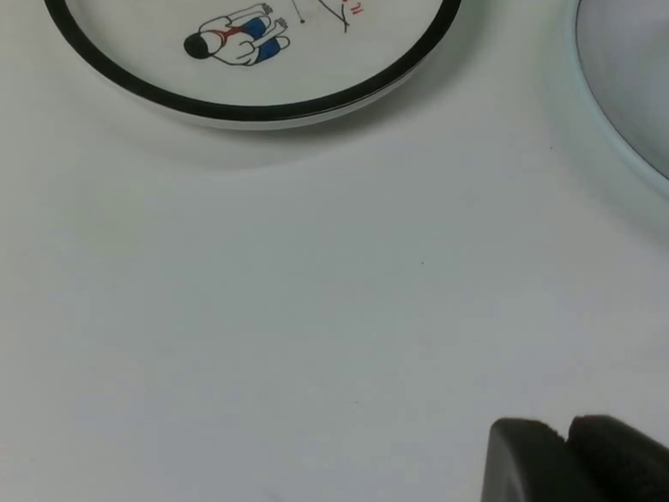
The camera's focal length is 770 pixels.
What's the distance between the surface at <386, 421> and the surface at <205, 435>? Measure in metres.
0.065
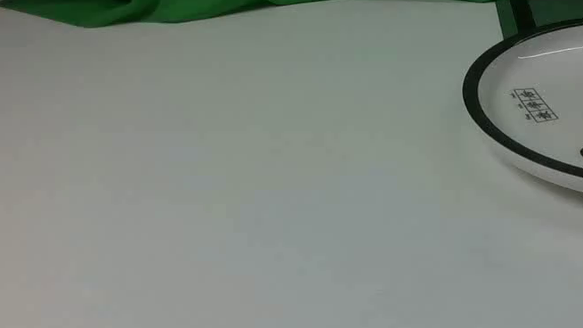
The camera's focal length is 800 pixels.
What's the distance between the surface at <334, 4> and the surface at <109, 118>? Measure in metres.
0.204
